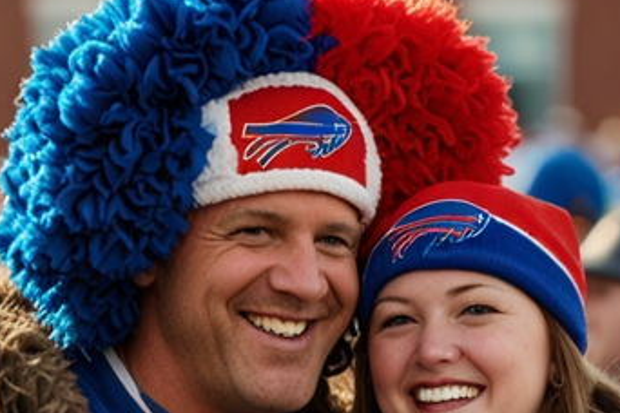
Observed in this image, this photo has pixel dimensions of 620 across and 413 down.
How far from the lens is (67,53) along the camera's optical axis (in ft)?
10.7

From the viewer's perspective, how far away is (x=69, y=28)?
331 cm

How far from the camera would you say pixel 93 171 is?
3.16 m

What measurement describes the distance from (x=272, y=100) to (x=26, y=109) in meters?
0.51

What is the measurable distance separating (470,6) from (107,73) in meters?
20.8

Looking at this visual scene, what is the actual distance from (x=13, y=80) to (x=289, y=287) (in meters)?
18.9

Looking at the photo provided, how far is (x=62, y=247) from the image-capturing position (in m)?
3.21

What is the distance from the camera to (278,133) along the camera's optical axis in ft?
10.7

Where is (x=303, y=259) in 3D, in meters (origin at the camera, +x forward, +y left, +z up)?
(3.31, 0.01, -0.11)

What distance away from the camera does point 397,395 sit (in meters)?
3.24

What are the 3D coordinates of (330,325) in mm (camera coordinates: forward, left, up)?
(3383, -44, -251)

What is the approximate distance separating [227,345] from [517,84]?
2114cm

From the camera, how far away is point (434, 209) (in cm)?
332

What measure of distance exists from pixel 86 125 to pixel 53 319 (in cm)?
42

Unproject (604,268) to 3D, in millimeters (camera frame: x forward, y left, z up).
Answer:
(5431, -987, -212)

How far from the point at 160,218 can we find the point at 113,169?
143 millimetres

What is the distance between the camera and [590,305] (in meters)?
5.50

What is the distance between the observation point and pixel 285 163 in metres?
3.26
